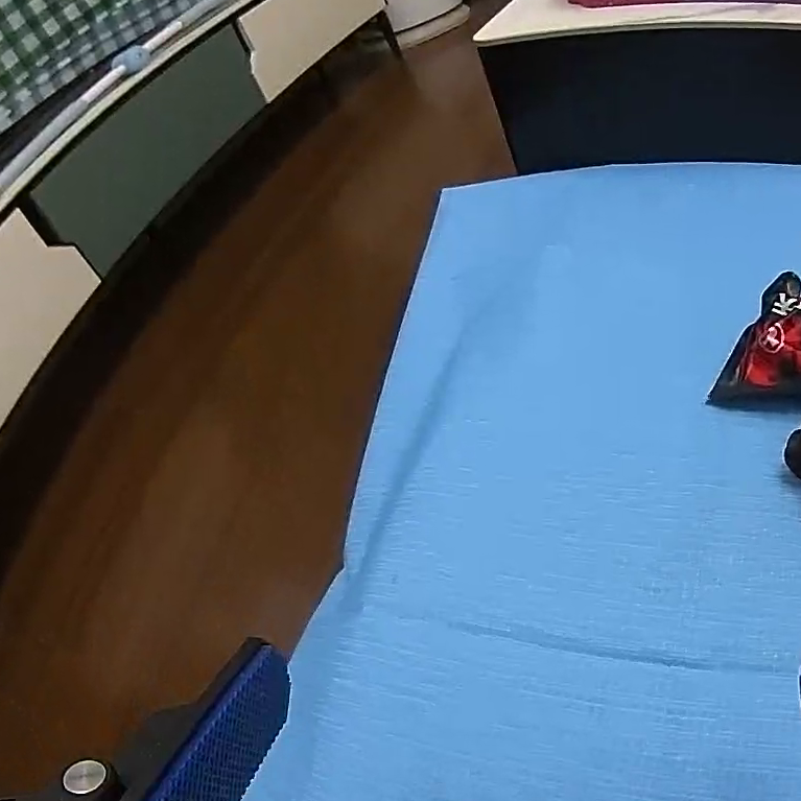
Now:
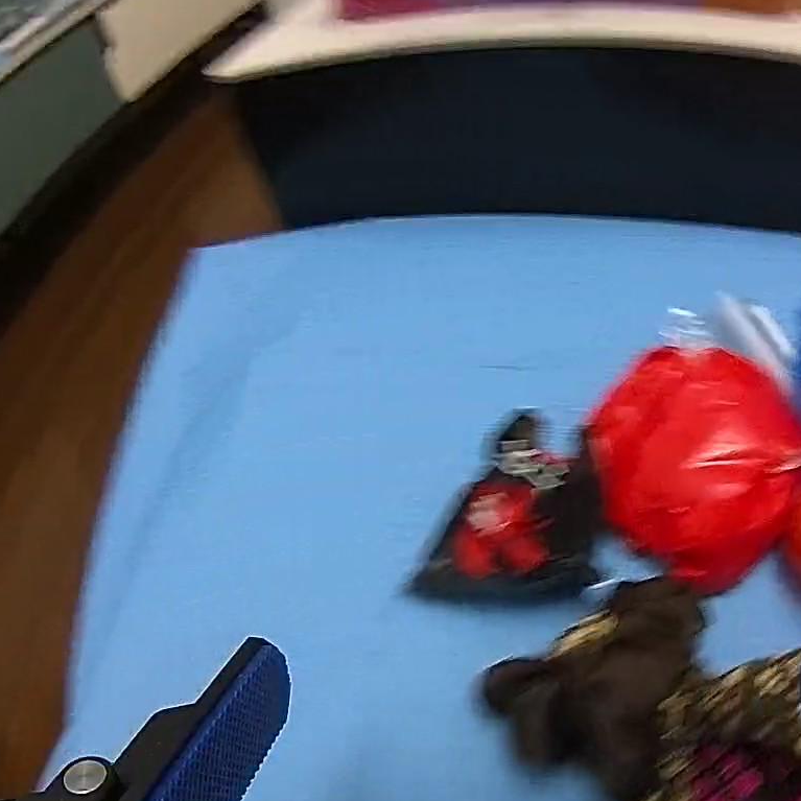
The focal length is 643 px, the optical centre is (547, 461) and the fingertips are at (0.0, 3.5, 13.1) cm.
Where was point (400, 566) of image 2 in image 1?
[707, 384]
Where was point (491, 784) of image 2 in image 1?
[794, 529]
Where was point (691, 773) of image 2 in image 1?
out of view
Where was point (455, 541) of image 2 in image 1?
[751, 359]
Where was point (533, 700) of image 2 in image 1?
out of view
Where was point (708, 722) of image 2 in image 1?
out of view
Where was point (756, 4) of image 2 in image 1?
out of view
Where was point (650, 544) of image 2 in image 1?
out of view
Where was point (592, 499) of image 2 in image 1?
out of view
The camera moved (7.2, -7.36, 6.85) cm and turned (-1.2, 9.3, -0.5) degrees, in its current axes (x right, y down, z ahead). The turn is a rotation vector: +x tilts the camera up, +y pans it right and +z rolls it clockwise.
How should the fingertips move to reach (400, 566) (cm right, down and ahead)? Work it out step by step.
Match in image 1: (707, 384)
Lens distortion: small
Without the rotation = (707, 384) rotated by (1.2, -9.3, 0.5) degrees = (601, 373)
Parallax in x = 601 − 400 = 201 px
Pixels from centre = 601 − 547 = 54 px
Depth = (focal length × move right − pixels from centre × move ahead) / parallax = (643 × 7.2 − 54 × 6.85) / 201 = (4629.6 − 369.9) / 201 = 4259.7 / 201 = 21.2 cm
Right of the camera ≈ -5.0 cm
Down from the camera ≈ 3.6 cm
Offset = (right, down, depth) − fingertips = (-5.0, 3.6, 21.2) − (0.0, 3.5, 13.1) = (-5.0, 0.1, 8.1) cm
Between the fingers? no
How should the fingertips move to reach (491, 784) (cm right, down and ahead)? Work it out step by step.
Match in image 1: (794, 529)
Lens distortion: too large to triangulate
Depth by eye ≈ 17.4 cm
Right of the camera ≈ -1.7 cm
Down from the camera ≈ 9.6 cm
Offset = (right, down, depth) − fingertips = (-1.7, 9.6, 17.4) − (0.0, 3.5, 13.1) = (-1.7, 6.1, 4.3) cm
Between the fingers? no
